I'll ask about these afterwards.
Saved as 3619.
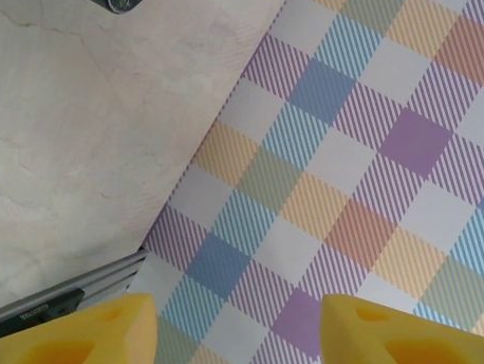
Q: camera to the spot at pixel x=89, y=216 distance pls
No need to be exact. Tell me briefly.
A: Roughly 440mm.
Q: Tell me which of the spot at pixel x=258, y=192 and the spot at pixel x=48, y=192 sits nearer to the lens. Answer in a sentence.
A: It looks like the spot at pixel x=48, y=192 is nearer.
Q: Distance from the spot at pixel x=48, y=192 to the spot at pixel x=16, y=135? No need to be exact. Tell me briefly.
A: Somewhere around 86mm.
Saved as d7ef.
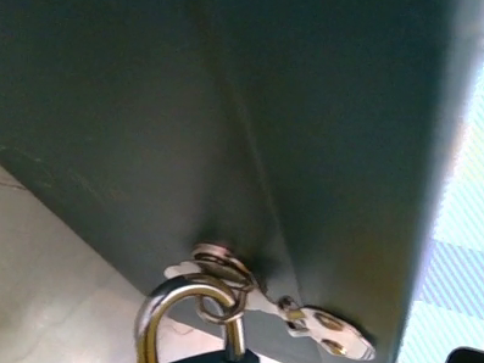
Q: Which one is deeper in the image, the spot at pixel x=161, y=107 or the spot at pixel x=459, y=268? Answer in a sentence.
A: The more distant is the spot at pixel x=459, y=268.
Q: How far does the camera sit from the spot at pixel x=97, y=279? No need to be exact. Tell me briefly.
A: Somewhere near 122mm.
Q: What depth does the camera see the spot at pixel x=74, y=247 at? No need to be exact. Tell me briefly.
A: About 111mm from the camera.
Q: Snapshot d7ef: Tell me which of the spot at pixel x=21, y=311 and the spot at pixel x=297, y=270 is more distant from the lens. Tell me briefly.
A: Probably the spot at pixel x=21, y=311.
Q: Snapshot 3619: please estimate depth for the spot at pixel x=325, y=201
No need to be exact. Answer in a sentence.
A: Its depth is about 707mm.
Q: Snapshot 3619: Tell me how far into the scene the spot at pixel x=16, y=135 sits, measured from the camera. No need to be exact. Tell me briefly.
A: Close to 267mm.
